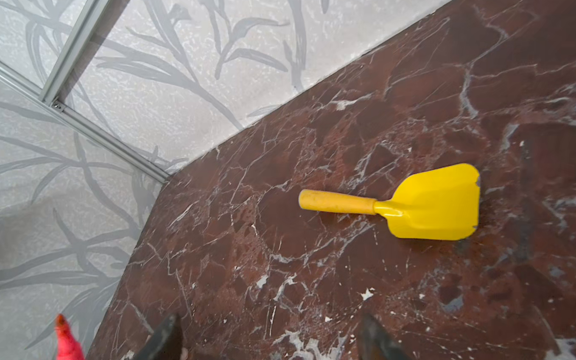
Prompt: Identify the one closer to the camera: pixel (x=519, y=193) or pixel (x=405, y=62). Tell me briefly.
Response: It looks like pixel (x=519, y=193) is nearer.

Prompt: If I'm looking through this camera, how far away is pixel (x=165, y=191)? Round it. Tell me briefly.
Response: It's about 0.86 m away.

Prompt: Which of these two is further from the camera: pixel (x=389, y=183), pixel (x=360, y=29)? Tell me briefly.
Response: Pixel (x=360, y=29) is the farther one.

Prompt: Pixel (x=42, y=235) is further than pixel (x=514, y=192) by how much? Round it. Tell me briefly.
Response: 0.42 m, approximately.

